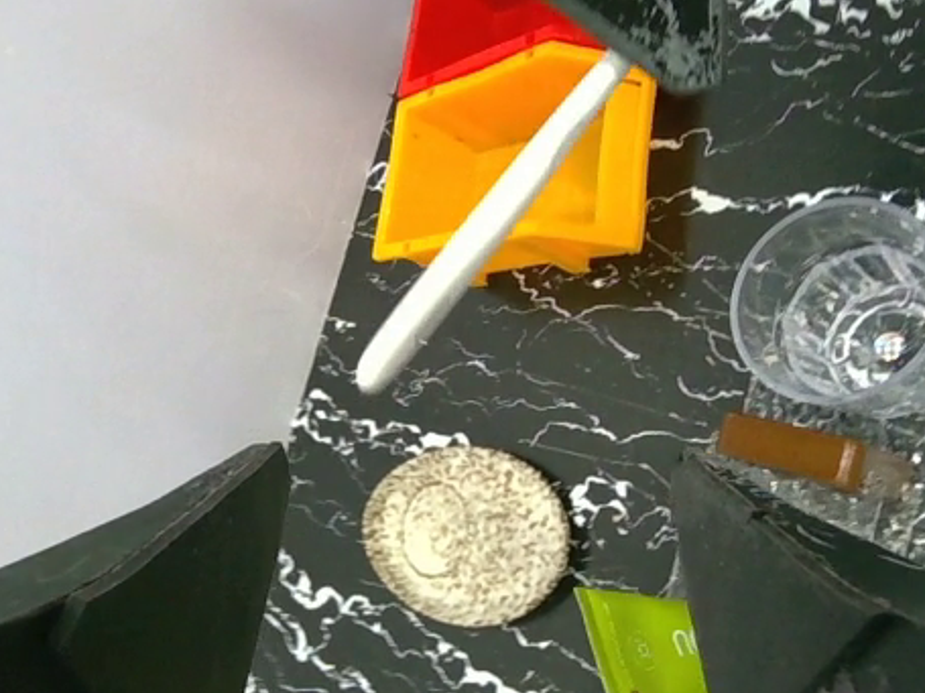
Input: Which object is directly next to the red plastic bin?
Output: The yellow-orange plastic bin.
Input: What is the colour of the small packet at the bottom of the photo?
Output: The packet is bright green.
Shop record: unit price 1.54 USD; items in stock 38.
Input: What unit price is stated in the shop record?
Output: The stated unit price is 1.54 USD.
Input: is the round dish at pixel (466,537) thinner than 22 centimetres across
Yes or no?
Output: Yes.
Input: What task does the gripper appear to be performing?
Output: The gripper appears to be positioned over a cluttered surface, possibly to pick up or place one of the objects there.
